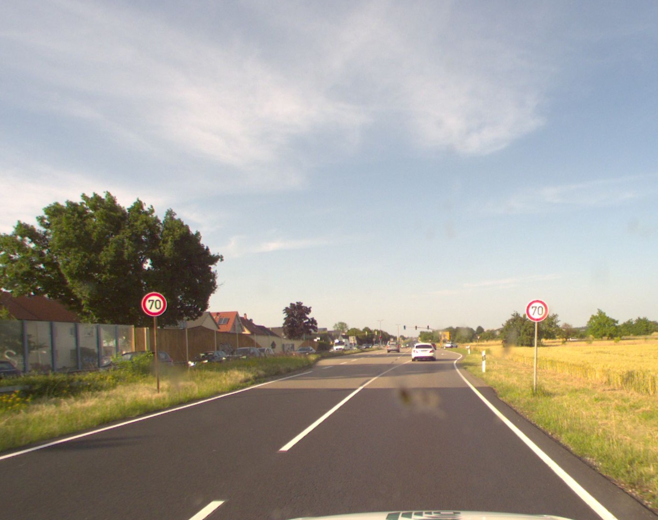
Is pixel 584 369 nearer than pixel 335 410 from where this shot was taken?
No

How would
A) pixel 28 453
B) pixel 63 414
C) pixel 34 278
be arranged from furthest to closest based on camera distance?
pixel 34 278 → pixel 63 414 → pixel 28 453

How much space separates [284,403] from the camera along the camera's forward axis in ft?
38.0

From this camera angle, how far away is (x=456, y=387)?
1405 cm

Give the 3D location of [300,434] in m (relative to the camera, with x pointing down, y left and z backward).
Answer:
(2.84, 0.45, -7.40)

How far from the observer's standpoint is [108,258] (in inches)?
1507

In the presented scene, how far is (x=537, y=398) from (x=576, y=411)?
8.86ft

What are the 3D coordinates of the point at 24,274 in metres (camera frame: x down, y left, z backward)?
(1.54, 22.74, -40.59)

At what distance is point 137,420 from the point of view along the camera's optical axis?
9.67m

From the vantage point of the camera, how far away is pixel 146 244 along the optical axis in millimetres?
42617

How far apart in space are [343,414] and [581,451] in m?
5.07

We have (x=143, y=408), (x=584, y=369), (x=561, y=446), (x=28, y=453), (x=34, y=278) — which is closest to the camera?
(x=561, y=446)

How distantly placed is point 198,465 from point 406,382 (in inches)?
451

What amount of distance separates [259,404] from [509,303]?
710 cm

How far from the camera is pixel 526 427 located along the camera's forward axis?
7006mm

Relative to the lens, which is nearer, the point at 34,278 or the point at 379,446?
the point at 379,446

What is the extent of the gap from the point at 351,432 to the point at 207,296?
4304 cm

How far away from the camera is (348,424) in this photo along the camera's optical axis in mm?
8162

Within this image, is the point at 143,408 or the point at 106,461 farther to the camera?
the point at 143,408

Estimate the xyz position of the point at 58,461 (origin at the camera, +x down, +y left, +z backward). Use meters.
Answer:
(2.65, 3.47, -6.42)

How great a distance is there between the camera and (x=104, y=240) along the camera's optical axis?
40037 mm

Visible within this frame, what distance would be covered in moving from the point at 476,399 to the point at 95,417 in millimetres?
8294

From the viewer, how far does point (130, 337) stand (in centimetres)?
3891
